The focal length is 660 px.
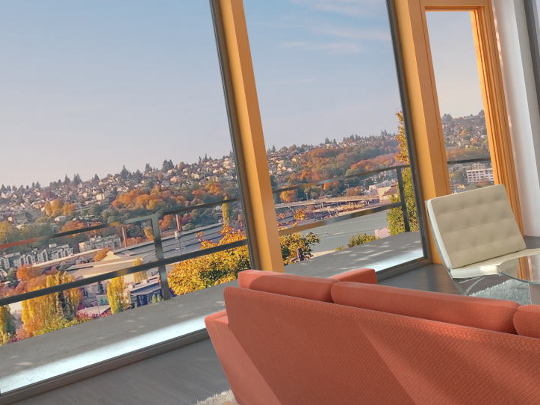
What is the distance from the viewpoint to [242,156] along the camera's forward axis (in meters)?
5.31

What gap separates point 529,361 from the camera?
1594 mm

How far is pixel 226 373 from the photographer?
3.14 metres

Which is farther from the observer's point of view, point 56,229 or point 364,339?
point 56,229

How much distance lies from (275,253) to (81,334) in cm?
156

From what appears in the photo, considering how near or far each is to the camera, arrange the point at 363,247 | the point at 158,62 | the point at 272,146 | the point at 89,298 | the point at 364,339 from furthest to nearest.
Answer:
the point at 363,247, the point at 272,146, the point at 158,62, the point at 89,298, the point at 364,339

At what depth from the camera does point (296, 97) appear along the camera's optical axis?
566 cm

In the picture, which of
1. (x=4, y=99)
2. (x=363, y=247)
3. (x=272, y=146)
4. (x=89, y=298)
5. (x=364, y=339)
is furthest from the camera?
(x=363, y=247)

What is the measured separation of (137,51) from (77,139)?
0.81 metres

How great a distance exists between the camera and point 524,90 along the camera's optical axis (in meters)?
6.75

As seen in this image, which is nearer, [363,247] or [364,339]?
[364,339]

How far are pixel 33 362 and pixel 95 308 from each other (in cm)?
51

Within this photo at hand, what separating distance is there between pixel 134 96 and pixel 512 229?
9.62ft

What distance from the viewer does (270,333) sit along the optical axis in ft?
8.60

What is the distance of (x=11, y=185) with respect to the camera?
4.39 meters

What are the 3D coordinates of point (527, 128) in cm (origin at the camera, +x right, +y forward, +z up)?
(270, 681, 77)

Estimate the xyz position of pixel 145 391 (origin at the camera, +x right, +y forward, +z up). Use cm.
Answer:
(-76, 416, -115)

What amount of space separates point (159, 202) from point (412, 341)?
329 centimetres

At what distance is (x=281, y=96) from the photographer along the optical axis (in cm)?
558

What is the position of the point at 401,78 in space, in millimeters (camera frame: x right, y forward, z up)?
(1271, 6313, 1202)

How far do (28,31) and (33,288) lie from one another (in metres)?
1.71

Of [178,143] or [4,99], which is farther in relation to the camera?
[178,143]

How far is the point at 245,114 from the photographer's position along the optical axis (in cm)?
520
